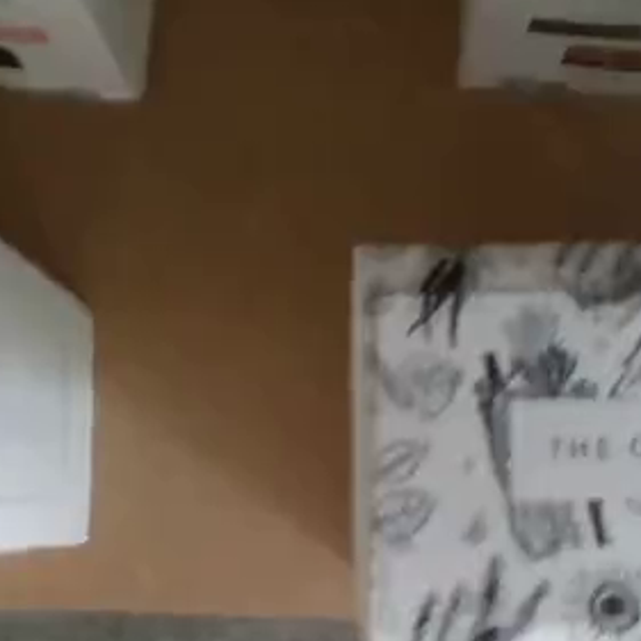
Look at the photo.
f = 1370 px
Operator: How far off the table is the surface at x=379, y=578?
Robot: 18.6cm
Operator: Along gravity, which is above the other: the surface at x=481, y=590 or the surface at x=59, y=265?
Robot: the surface at x=481, y=590
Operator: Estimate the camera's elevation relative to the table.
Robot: 38.8cm
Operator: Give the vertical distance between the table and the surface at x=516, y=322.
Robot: 18.8cm
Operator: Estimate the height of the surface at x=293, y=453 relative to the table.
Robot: 0.0cm
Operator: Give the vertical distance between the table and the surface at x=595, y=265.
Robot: 18.6cm
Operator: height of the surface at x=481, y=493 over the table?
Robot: 18.7cm
